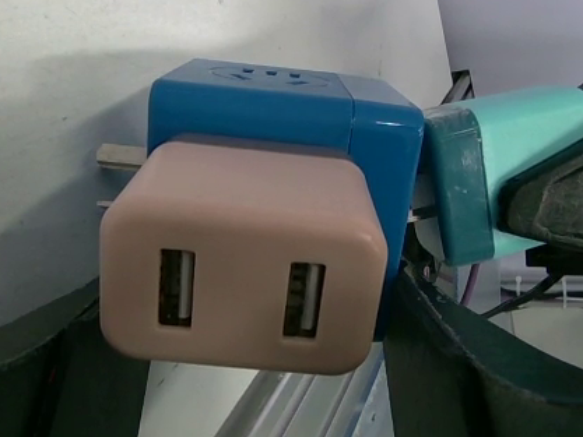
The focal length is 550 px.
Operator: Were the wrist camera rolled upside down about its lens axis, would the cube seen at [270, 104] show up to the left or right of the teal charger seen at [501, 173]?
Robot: right
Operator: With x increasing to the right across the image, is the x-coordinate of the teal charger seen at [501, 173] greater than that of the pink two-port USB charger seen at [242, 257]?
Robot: yes
